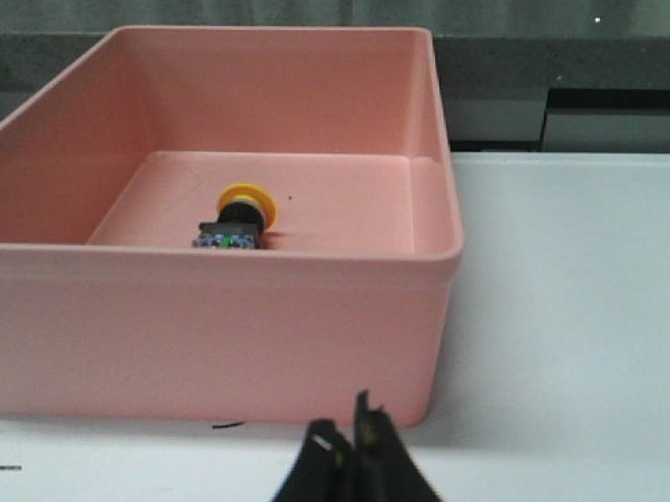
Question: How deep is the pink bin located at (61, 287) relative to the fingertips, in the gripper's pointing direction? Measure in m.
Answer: Around 0.155 metres to go.

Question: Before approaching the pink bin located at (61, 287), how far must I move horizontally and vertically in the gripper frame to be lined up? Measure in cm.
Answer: The gripper should go 11.5 centimetres to the left and 2.6 centimetres down.

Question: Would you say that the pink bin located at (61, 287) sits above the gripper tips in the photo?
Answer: Yes.

